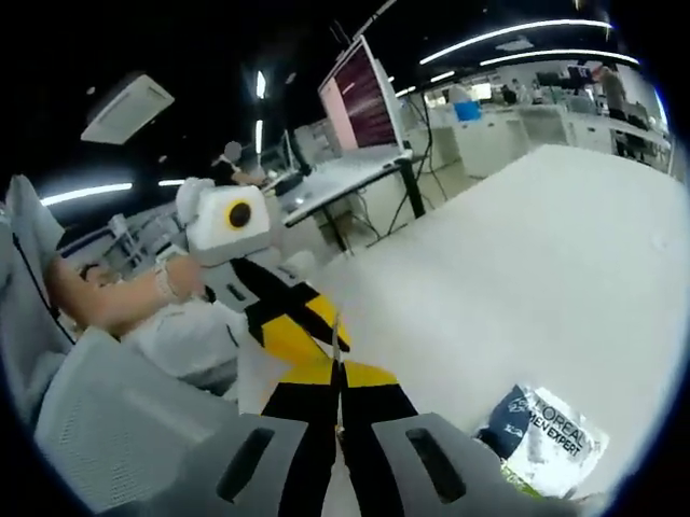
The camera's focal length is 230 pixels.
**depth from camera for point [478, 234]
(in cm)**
31.2

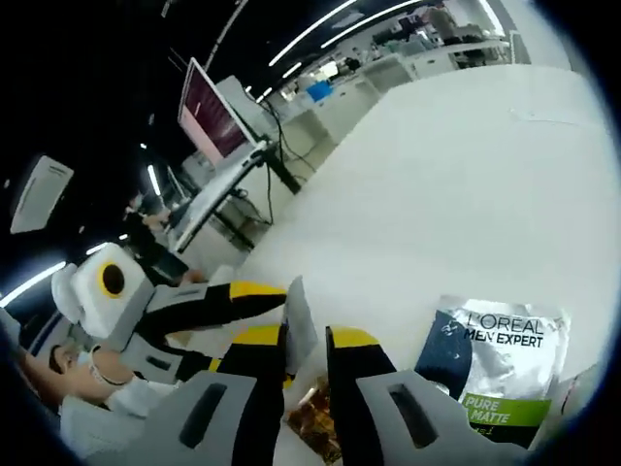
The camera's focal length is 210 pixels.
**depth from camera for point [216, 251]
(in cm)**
163.7

